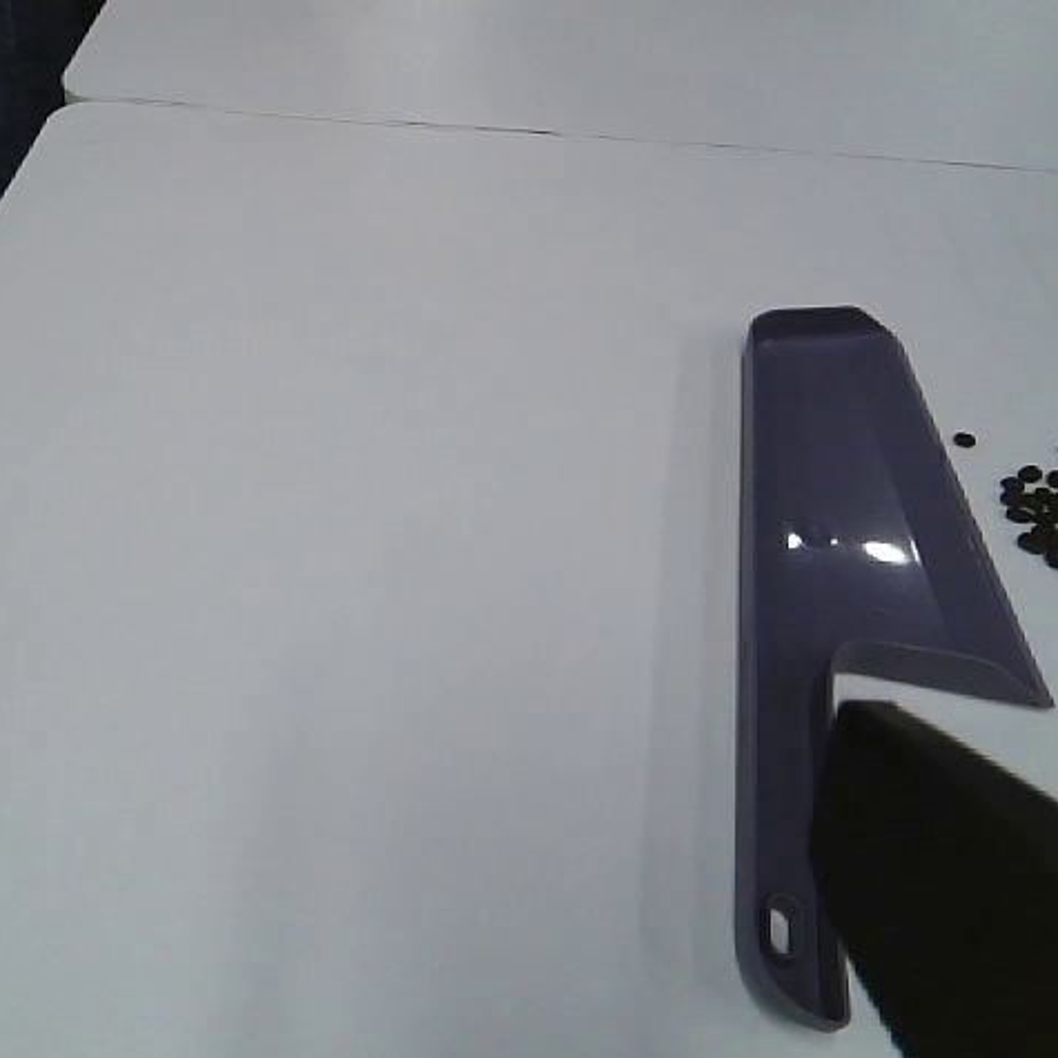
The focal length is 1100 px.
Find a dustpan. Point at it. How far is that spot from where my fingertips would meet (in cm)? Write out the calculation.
Where the fingertips would meet: at (380, 775), depth ≈ 12.1 cm
Dustpan: at (854, 515), depth ≈ 45.0 cm
Forward = object depth − fingertip depth = 45.0 − 12.1 = 32.9 cm
Right of the fingertips ≈ 19.2 cm
Down from the fingertips ≈ -2.0 cm
Straight-line distance = √(forward² + right² + down²) = √(32.9² + 19.2² + (-2.0)²) = 38.1 cm
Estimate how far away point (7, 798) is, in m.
0.371
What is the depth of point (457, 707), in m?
0.398
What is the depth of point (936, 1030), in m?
0.100
